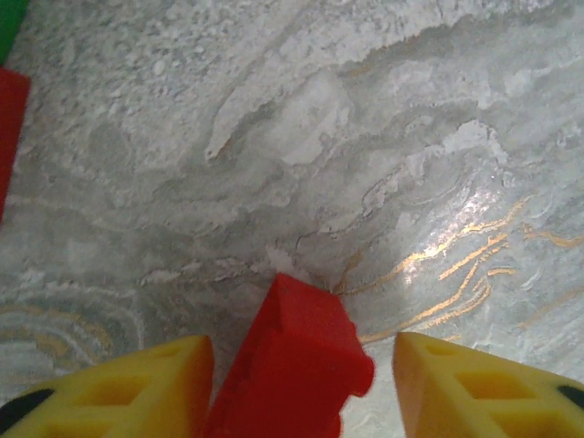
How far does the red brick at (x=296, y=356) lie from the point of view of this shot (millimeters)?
68 mm
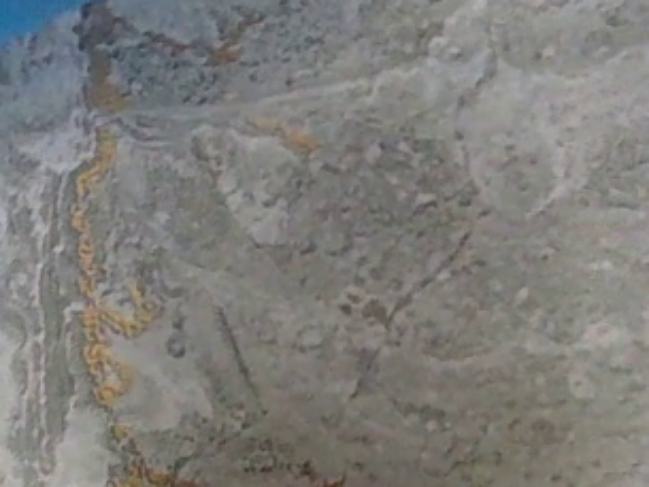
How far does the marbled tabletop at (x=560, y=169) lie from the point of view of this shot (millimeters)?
93 mm
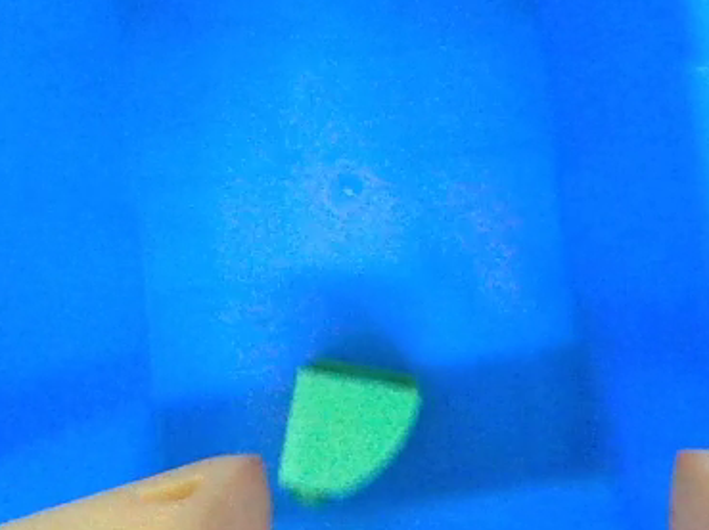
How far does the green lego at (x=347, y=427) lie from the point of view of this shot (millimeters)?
193 mm
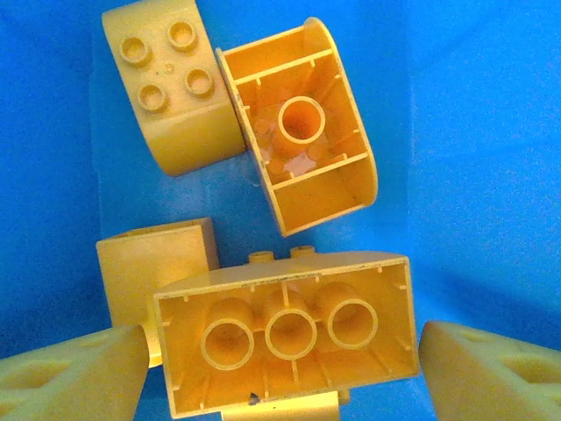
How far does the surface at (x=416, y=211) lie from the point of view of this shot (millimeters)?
144 mm
